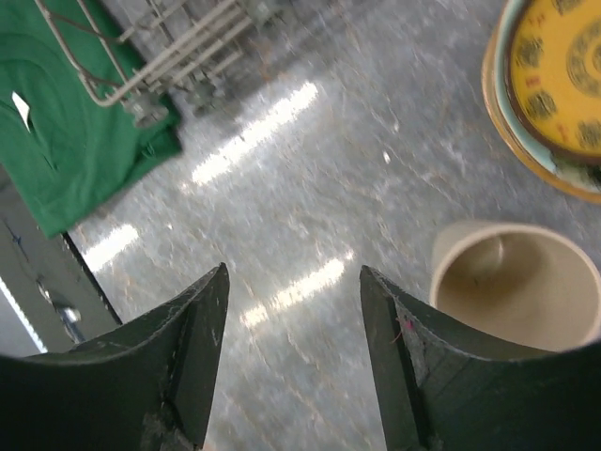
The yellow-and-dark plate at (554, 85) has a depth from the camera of 26.7 centimetres.
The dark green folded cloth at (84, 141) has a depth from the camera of 37.9 centimetres.
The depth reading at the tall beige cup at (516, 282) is 28.7 centimetres.
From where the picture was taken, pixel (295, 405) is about 39.1 centimetres away.
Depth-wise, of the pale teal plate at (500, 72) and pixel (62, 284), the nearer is the pale teal plate at (500, 72).
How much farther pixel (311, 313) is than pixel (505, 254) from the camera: 5.4 centimetres.
